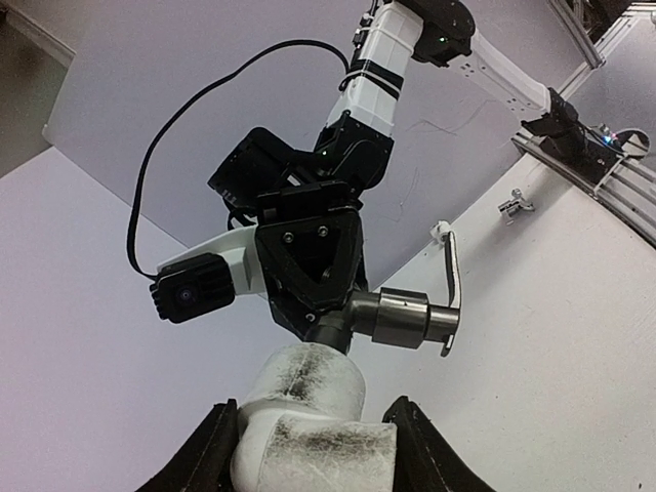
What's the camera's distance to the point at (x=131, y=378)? 535 millimetres.
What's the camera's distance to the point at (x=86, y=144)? 730 millimetres.
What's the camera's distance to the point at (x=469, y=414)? 444 millimetres.
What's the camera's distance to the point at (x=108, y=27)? 579 millimetres.
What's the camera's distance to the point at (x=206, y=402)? 612 millimetres.
